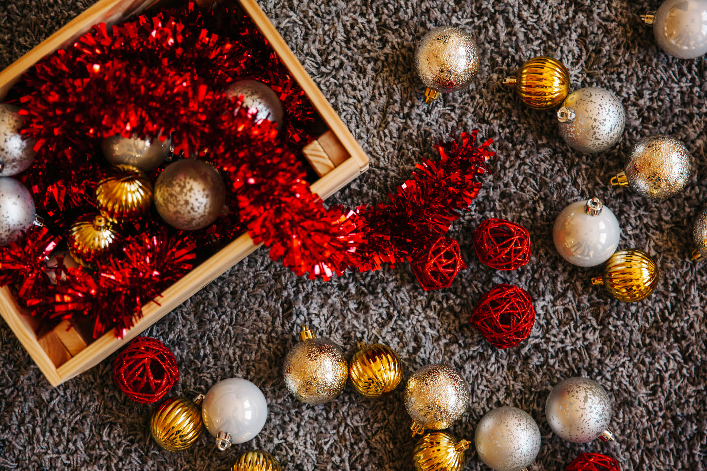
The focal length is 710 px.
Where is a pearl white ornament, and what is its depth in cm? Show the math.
Position in the image: (234, 412)
Edges: (219, 449), (246, 380)
Size in the image = √((246 − 219)² + (449 − 380)²) = 74 px
Actual size ≈ 6.7 cm
Depth = focal length × actual size / size in the image = 710 × 6.7 / 74 = 64.3 cm
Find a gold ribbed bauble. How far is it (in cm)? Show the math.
Position in the image: (541, 82)
Edges: (504, 83), (569, 81)
Size in the image = √((569 − 504)² + (83 − 81)²) = 65 px
Actual size ≈ 6.0 cm
Depth = focal length × actual size / size in the image = 710 × 6.0 / 65 = 65.5 cm
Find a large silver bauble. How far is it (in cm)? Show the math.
Position in the image: (592, 119)
Edges: (559, 125), (625, 114)
Size in the image = √((625 − 559)² + (125 − 114)²) = 67 px
Actual size ≈ 6.1 cm
Depth = focal length × actual size / size in the image = 710 × 6.1 / 67 = 64.6 cm
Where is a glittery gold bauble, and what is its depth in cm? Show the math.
Position in the image: (314, 369)
Edges: (305, 326), (322, 403)
Size in the image = √((322 − 305)² + (403 − 326)²) = 79 px
Actual size ≈ 7.2 cm
Depth = focal length × actual size / size in the image = 710 × 7.2 / 79 = 64.7 cm
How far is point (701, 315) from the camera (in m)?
0.679
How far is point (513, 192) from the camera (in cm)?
67.8
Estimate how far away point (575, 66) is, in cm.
68.3
